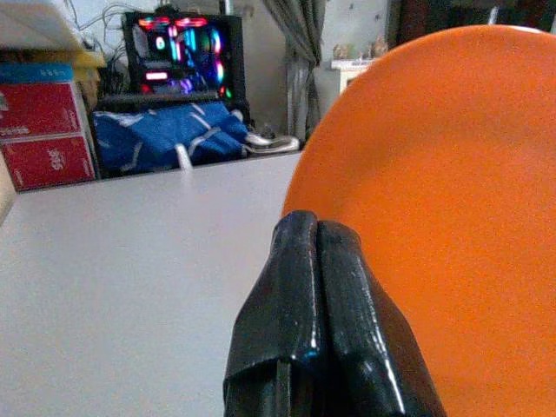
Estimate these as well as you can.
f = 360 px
From the camera's point of view, which is nearer: point (x=527, y=242) or point (x=263, y=146)?
Options: point (x=263, y=146) | point (x=527, y=242)
Answer: point (x=527, y=242)
If you measured straight from point (x=167, y=392) to point (x=378, y=187) with a ruler, what would you get?
Options: 30 millimetres | 221 millimetres | 114 millimetres | 59 millimetres
Answer: 221 millimetres
Which of point (x=167, y=392) and point (x=94, y=152) is at the greater distance from the camera?
Options: point (x=167, y=392) | point (x=94, y=152)
Answer: point (x=94, y=152)
Find the distance between point (x=94, y=152) and point (x=72, y=308).
Options: 531 millimetres | 1037 millimetres
Answer: 531 millimetres
depth from camera for point (x=176, y=35)
Options: 3610 millimetres | 2095 millimetres | 1216 millimetres | 705 millimetres
Answer: 1216 millimetres
I wonder if point (x=378, y=187) is further away from the camera than point (x=72, y=308).
Options: Yes | No
Answer: No
how far apart point (x=527, y=242) and point (x=263, y=146)
Options: 851 millimetres | 401 millimetres | 189 millimetres
Answer: 851 millimetres
